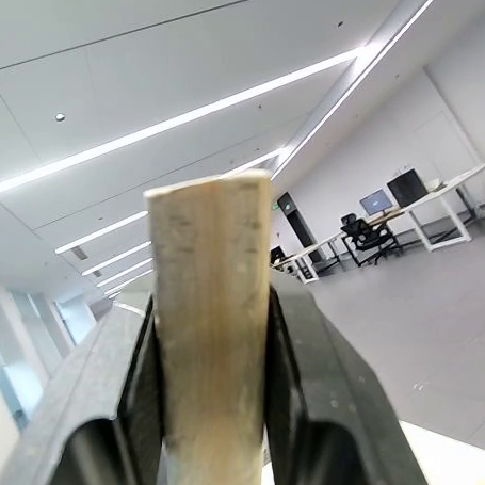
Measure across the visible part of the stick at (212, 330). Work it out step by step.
Physical size ≈ 2.3 cm
Edge pixels: (156, 330), (265, 330)
Size in pixels = 265 − 156 = 109 px
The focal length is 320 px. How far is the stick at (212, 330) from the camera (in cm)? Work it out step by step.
Distance from the camera = focal length × physical size / size in pixels = 320 × 2.3 / 109 = 6.8 cm
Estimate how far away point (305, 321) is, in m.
0.066
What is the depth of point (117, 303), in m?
0.072
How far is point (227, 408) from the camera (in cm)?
7.1
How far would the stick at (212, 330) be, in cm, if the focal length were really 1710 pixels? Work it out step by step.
Distance from the camera = focal length × physical size / size in pixels = 1710 × 2.3 / 109 = 36.1 cm
